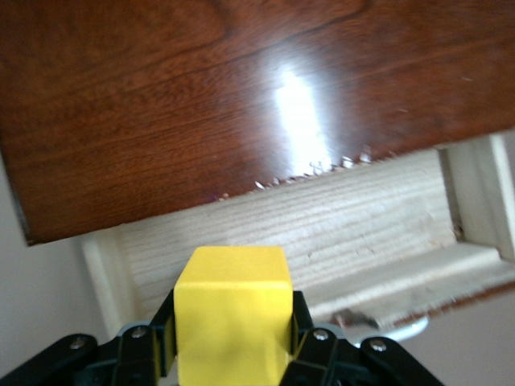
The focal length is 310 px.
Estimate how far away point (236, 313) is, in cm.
13.3
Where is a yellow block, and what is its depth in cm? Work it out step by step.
Pixel: (233, 293)
Endpoints: (175, 316), (290, 316)
Apparent span = 290 - 175 = 115 px
Actual span ≈ 4.9 cm
Depth = focal length * actual span / apparent span = 310 * 4.9 / 115 = 13.2 cm
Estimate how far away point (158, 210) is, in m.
0.18
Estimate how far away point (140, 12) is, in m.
0.18
